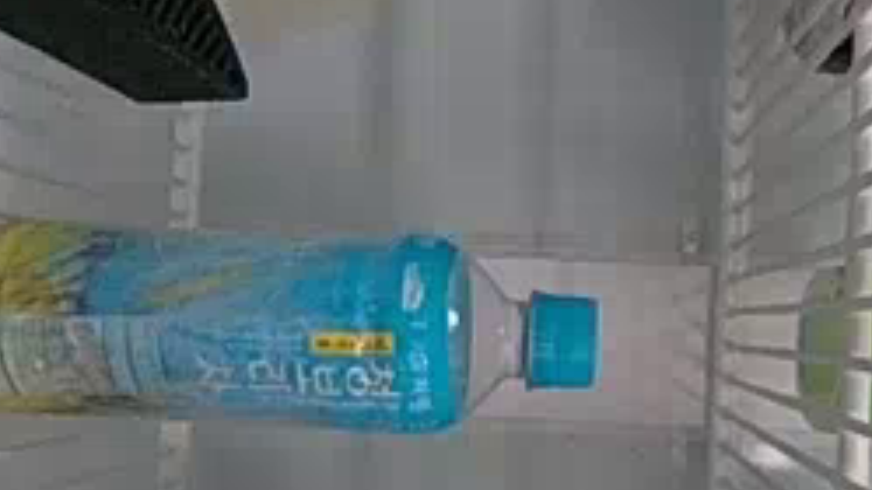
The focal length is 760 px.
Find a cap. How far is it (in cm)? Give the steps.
Location: (562, 313)
Edges: (563, 295), (563, 386)
Apparent span = 386 - 295 = 91 px
Physical span: about 2.9 cm
Depth = focal length * physical span / apparent span = 760 * 2.9 / 91 = 24.2 cm
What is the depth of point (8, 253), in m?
0.232
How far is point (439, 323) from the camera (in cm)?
22.0
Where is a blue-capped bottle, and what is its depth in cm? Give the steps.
Location: (351, 334)
Edges: (263, 413), (270, 238)
Apparent span = sqrt((270 - 263)^2 + (413 - 238)^2) = 175 px
Physical span: about 5.4 cm
Depth = focal length * physical span / apparent span = 760 * 5.4 / 175 = 23.5 cm
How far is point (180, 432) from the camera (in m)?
0.397
